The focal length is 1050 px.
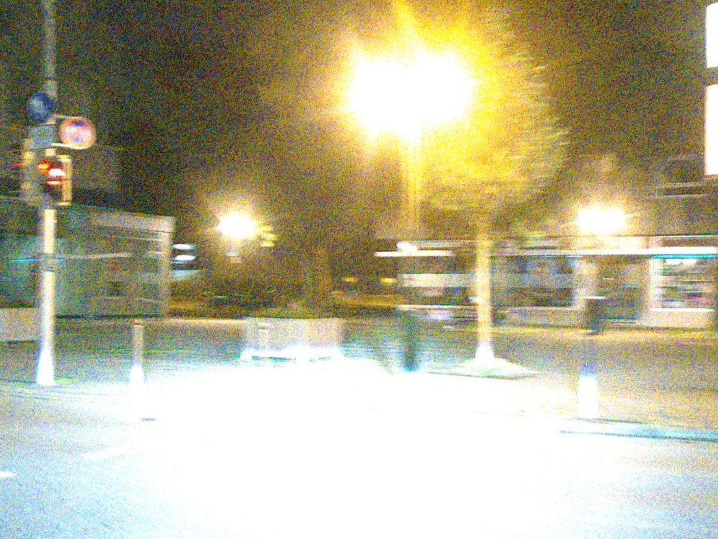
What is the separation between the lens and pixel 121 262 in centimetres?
3481

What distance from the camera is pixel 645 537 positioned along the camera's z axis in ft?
21.2

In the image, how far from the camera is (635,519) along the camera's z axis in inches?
274

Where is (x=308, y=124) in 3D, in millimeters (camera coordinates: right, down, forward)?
(-1805, -4978, 38052)

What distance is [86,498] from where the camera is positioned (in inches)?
283

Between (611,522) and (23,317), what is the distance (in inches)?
663

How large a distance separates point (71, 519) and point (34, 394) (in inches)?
261

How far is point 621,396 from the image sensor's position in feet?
43.9

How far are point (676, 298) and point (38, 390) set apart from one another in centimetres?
2899

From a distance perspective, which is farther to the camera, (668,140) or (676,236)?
(676,236)

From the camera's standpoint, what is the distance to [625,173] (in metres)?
31.8

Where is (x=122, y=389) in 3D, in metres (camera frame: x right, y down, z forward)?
(-3.02, 1.45, 13.28)

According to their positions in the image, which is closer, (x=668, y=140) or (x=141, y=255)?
(x=668, y=140)

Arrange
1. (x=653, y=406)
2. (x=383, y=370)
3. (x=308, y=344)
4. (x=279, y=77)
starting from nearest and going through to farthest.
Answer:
(x=653, y=406), (x=383, y=370), (x=308, y=344), (x=279, y=77)

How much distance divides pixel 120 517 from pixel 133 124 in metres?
63.9

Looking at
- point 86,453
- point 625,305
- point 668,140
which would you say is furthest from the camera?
point 625,305

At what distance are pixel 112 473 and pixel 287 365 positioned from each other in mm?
9013

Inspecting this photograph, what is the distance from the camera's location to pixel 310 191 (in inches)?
1425

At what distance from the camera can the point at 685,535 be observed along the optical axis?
6537 mm

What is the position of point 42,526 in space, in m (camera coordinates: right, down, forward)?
(-1.96, 1.52, 6.40)

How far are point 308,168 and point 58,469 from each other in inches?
1059

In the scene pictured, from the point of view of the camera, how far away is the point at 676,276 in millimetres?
37786

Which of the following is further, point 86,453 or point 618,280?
point 618,280
